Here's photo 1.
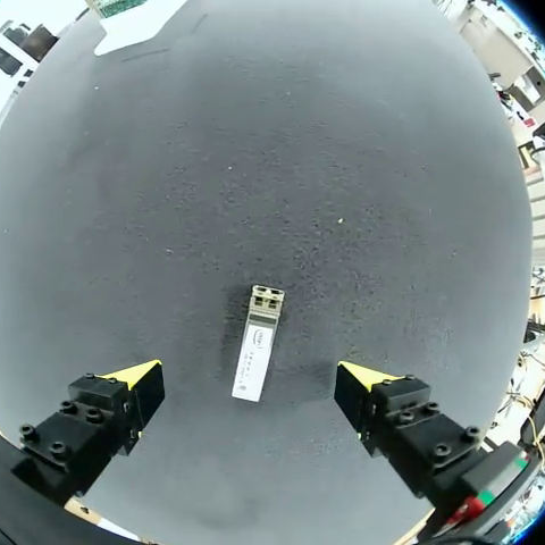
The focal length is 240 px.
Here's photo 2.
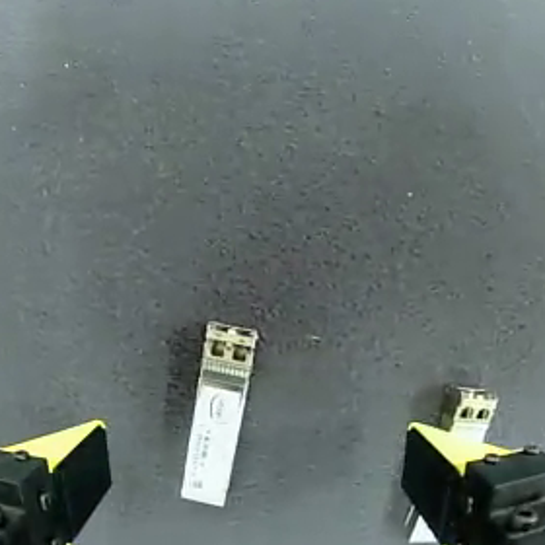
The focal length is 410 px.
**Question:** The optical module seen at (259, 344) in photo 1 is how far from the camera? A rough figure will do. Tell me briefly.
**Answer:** Its depth is about 4 inches.

